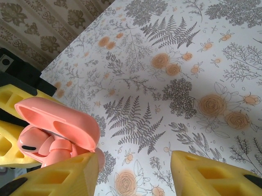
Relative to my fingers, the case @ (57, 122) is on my left.
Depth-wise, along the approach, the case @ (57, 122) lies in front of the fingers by 0.018m.
